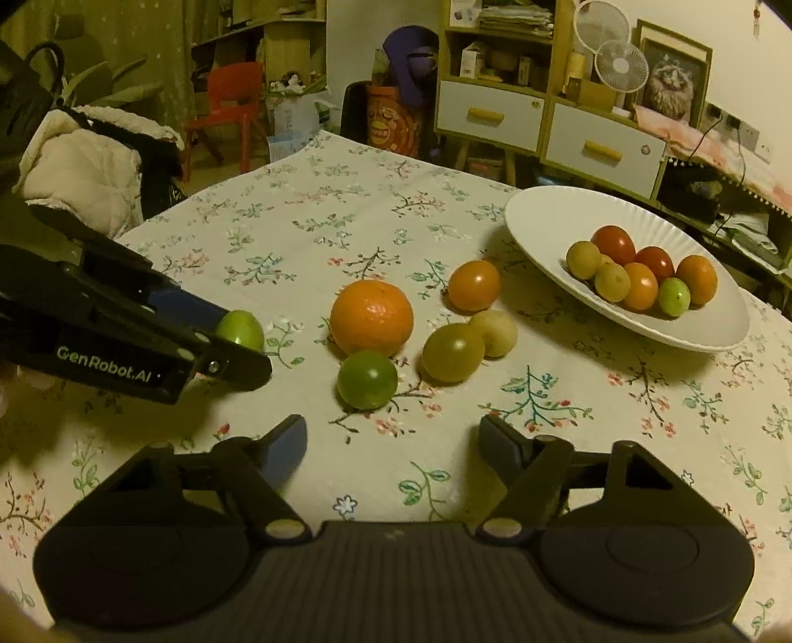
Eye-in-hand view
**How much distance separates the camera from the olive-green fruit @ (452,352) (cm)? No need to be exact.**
17 centimeters

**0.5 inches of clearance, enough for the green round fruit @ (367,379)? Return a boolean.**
false

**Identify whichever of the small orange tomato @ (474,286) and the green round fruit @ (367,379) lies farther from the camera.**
the small orange tomato

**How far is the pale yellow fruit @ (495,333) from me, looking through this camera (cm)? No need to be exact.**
18 centimeters

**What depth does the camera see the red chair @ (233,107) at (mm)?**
1294 millimeters

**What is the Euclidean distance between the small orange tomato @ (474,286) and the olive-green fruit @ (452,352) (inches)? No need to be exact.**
2 inches

